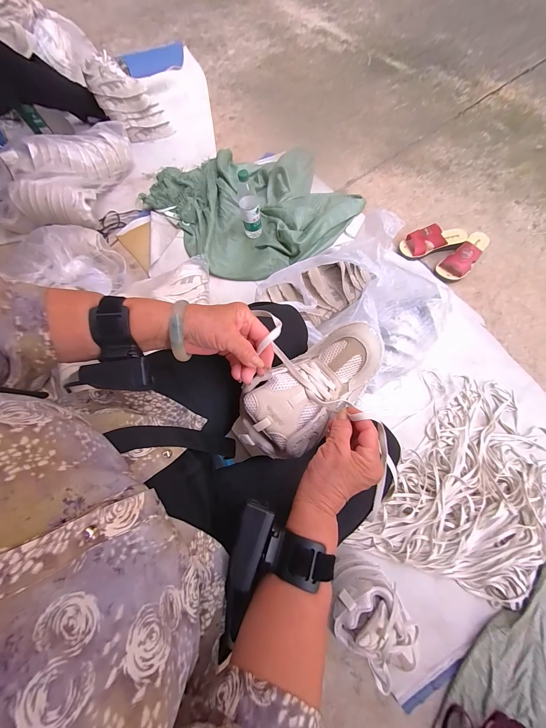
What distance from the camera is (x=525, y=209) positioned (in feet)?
3.344

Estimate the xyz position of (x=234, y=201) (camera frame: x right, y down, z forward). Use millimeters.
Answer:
(-143, -600, 1010)

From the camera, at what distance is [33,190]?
0.975 metres

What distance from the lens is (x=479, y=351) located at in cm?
81.0

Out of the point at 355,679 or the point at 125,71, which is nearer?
the point at 355,679

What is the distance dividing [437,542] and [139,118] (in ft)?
5.971

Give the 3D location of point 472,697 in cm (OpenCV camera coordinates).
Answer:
(41.8, 69.9, 57.2)

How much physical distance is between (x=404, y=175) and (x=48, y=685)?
1.465m

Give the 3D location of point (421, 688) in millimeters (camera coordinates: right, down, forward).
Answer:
(316, 692, 584)

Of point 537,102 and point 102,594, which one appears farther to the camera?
point 537,102

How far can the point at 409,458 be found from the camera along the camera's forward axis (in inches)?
28.19

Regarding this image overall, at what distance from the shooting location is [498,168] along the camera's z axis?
3.578 feet

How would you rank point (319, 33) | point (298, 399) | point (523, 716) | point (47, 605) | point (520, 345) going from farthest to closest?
point (319, 33) > point (520, 345) > point (523, 716) > point (298, 399) > point (47, 605)

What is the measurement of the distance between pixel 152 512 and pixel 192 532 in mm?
73

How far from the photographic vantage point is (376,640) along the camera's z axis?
46.1cm

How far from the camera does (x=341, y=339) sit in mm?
349

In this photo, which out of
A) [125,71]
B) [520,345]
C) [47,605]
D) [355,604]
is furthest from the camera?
[125,71]

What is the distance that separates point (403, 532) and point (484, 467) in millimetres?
269

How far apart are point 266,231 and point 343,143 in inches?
21.95

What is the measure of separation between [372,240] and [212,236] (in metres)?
0.645

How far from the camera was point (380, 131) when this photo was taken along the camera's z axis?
1186mm

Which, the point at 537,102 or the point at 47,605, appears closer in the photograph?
the point at 47,605

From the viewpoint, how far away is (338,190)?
1.055 metres
